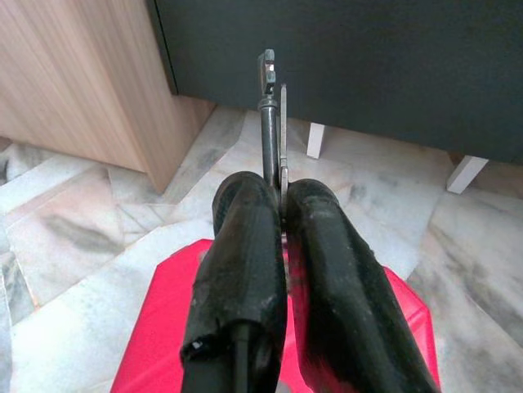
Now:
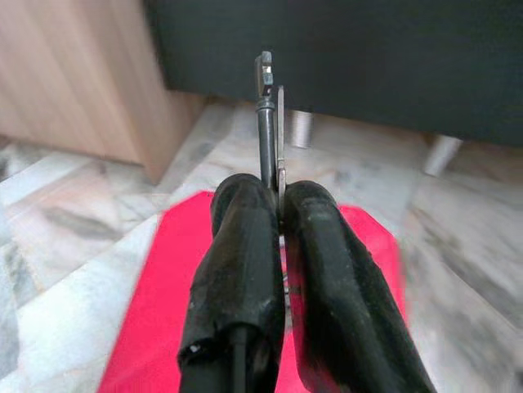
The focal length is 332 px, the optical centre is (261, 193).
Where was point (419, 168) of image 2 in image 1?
[442, 185]
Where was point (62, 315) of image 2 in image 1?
[58, 335]
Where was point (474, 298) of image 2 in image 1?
[499, 334]
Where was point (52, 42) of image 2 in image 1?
[49, 47]
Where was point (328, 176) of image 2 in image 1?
[343, 191]
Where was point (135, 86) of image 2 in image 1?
[139, 93]
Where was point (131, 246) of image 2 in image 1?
[132, 261]
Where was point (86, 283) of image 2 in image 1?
[84, 300]
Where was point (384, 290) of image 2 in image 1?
on the gripper
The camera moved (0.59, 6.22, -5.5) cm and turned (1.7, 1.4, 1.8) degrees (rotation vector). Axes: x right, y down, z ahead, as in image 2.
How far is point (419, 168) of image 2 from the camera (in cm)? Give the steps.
Match in image 1: (442, 185)
Lens distortion: small
Corrected for the turn = (442, 185) rotated by (-1.7, -1.4, -1.8) degrees = (431, 189)
Shift in y = 189 - 168 = 21 px
Pixels from centre = 189 - 193 = -4 px
Depth = (focal length · move down - pixels from centre · move ahead) / shift = (332 · 6.22 - (-4) · (-5.5)) / 21 = (2065.04 - 22) / 21 = 2043.04 / 21 = 97.3 cm
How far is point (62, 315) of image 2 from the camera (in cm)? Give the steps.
Match in image 1: (58, 335)
Lens distortion: small
Corrected for the turn = (58, 335) rotated by (-1.7, -1.4, -1.8) degrees = (49, 356)
Shift in y = 356 - 315 = 41 px
Pixels from centre = 356 - 193 = 163 px
Depth = (focal length · move down - pixels from centre · move ahead) / shift = (332 · 6.22 - 163 · (-5.5)) / 41 = (2065.04 - (-896.5)) / 41 = 2961.54 / 41 = 72.2 cm
